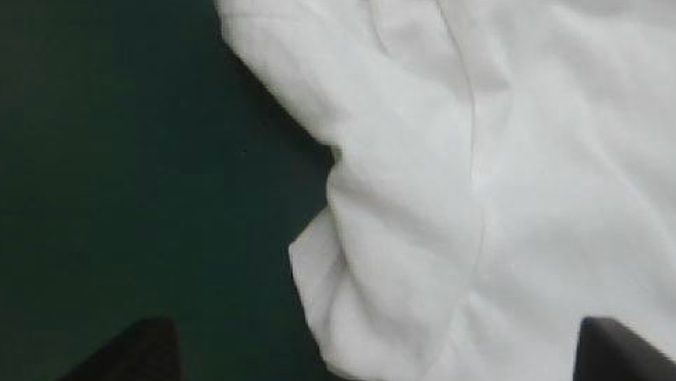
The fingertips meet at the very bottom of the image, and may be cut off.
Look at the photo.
Q: Operator question: how far should I jog the arm left/right and up/down to center on the T-shirt at x=562, y=83, in cm?
A: right by 7.1; up by 1.5
Q: How far in the gripper's pointing direction does the T-shirt at x=562, y=83 lie beyond the fingertips, in cm? Digits only.
A: 15.7
